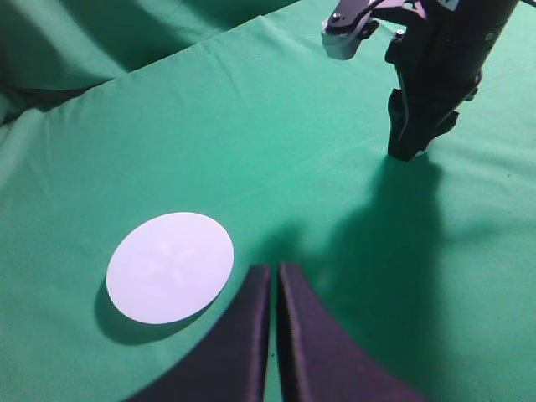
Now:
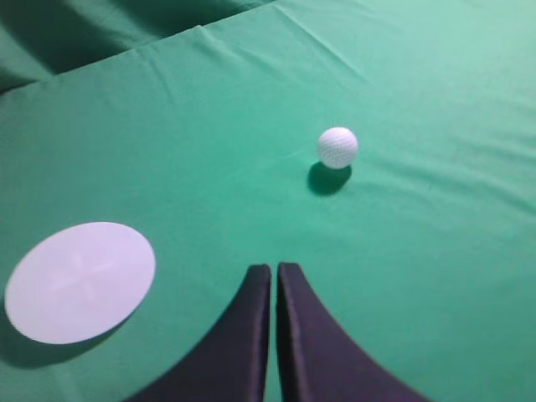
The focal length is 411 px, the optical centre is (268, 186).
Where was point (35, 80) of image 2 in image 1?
[111, 78]
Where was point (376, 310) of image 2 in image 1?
[454, 299]
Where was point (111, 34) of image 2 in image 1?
[178, 30]
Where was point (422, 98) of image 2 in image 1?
[497, 80]
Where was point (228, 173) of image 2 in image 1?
[297, 164]
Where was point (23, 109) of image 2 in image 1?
[103, 106]
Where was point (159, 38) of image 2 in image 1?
[222, 30]
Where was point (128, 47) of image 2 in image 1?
[194, 41]
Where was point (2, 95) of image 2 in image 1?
[83, 94]
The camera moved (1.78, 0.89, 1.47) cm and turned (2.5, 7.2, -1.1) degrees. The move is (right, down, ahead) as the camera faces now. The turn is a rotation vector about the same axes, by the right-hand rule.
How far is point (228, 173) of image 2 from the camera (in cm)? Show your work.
Same point in image 1: (297, 164)
Lens distortion: small
Without the rotation = (297, 164) rotated by (-2.5, -7.2, 1.1) degrees = (246, 182)
Shift in x = 246 - 228 = 18 px
Pixels from centre = 246 - 268 = -22 px
Depth = (focal length * move right - pixels from centre * move ahead) / shift = (411 * 1.78 - (-22) * 1.47) / 18 = (731.58 - (-32.34)) / 18 = 763.92 / 18 = 42.4 cm
